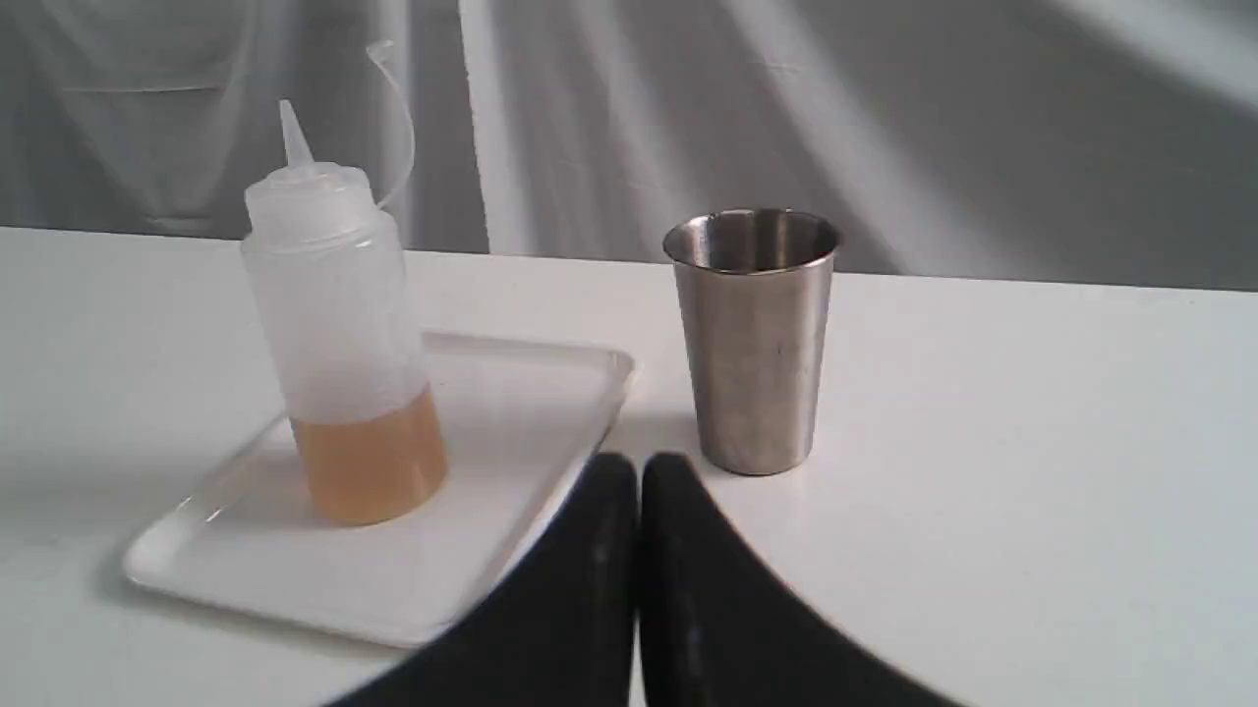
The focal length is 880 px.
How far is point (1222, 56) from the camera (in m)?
1.00
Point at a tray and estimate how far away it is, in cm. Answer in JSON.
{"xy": [377, 582], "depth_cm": 40.8}
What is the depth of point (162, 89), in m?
1.45
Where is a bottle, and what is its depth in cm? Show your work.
Location: (320, 248)
Opposite edges: (264, 326), (406, 294)
Apparent span = √((406 − 264)² + (326 − 294)²) = 146 px
True span ≈ 6.6 cm
Distance from the camera = focal length × true span / apparent span = 880 × 6.6 / 146 = 39.8 cm
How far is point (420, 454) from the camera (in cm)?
45.2
